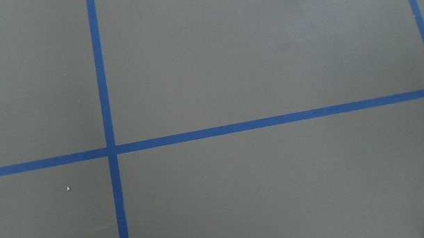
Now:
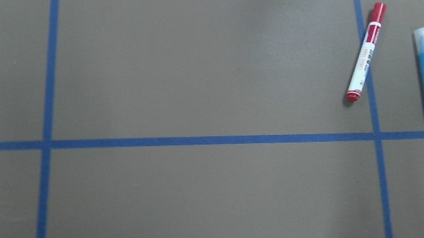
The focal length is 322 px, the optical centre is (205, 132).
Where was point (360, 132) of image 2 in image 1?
[423, 88]
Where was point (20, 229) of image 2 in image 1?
[102, 237]
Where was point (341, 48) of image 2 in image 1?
[388, 5]
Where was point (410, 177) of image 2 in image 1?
out of view
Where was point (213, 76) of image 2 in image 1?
[262, 56]
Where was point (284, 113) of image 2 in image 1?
[341, 81]
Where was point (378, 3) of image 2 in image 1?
out of view
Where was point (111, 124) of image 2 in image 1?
[171, 120]
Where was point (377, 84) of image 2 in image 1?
out of view
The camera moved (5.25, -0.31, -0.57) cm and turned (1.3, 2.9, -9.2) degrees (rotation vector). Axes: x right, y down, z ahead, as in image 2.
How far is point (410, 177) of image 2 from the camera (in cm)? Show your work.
Same point in image 1: out of view, so can't triangulate
Estimated depth: about 40.5 cm
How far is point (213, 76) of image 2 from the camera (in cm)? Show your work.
Same point in image 1: (262, 56)
Lens distortion: small
Corrected for the turn = (262, 56) rotated by (-1.3, -2.9, 9.2) degrees = (256, 73)
Shift in x = 256 - 213 = 43 px
Pixels from centre = 256 - 205 = 51 px
Depth = (focal length * move right - pixels from centre * move ahead) / shift = (322 * 5.25 - 51 * (-0.57)) / 43 = (1690.5 - (-29.07)) / 43 = 1719.57 / 43 = 40.0 cm
